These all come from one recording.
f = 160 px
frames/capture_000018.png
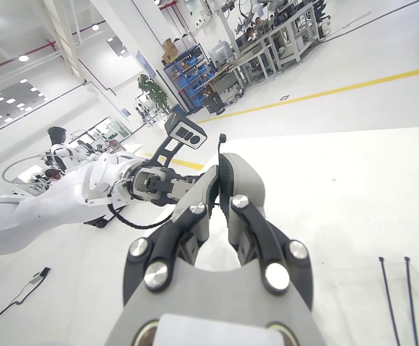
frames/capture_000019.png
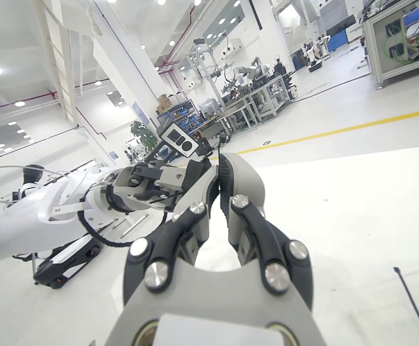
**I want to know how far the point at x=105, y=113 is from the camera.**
Roughly 6.45 m

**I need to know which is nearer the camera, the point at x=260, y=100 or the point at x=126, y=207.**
The point at x=126, y=207

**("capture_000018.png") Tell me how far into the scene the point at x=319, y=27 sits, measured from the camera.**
Roughly 3.00 m

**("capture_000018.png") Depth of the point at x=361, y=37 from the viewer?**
Roughly 2.28 m

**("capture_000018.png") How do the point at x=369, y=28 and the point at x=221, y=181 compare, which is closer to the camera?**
The point at x=221, y=181

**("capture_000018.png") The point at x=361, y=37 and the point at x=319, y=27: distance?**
Roughly 1.12 m

